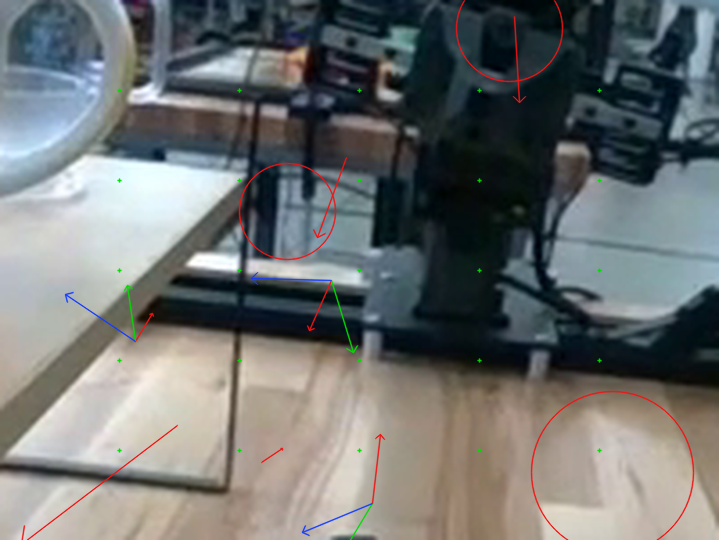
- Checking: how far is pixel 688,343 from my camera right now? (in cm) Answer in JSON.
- {"value_cm": 76.2}
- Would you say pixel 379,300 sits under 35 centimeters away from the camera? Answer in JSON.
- {"value": false}
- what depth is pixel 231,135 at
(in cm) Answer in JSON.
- {"value_cm": 181.1}
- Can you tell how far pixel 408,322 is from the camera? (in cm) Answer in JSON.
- {"value_cm": 76.6}
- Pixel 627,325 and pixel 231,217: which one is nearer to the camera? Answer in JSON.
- {"value": "pixel 231,217"}
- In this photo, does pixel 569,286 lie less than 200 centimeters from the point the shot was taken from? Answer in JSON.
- {"value": true}
